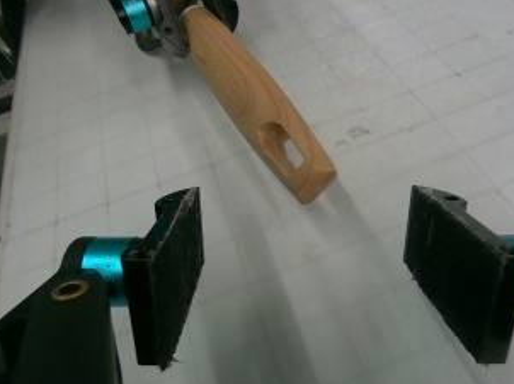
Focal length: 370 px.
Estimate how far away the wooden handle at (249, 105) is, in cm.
14.1
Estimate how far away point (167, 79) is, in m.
0.202
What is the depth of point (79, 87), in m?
0.213
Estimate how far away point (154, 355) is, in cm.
7.0
